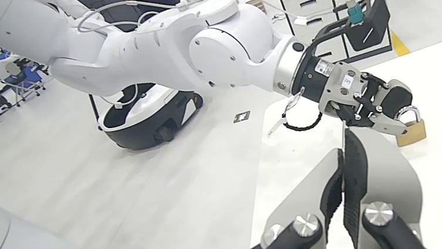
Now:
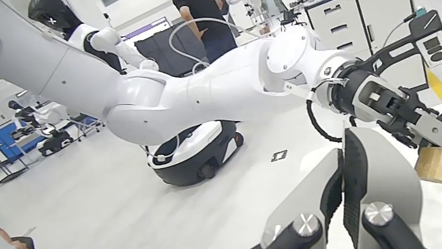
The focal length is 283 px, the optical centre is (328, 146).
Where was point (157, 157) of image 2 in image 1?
[108, 119]
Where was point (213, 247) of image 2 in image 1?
[177, 208]
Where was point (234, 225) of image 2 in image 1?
[198, 186]
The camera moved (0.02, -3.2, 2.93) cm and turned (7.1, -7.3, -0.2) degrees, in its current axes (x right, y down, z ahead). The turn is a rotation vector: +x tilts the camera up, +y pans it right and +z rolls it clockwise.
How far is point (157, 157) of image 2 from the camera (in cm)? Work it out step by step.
In image 1: (108, 119)
Lens distortion: too large to triangulate
Depth by eye: about 265.2 cm
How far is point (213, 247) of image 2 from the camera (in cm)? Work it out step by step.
In image 1: (177, 208)
Lens distortion: too large to triangulate
Depth by eye: about 180.9 cm
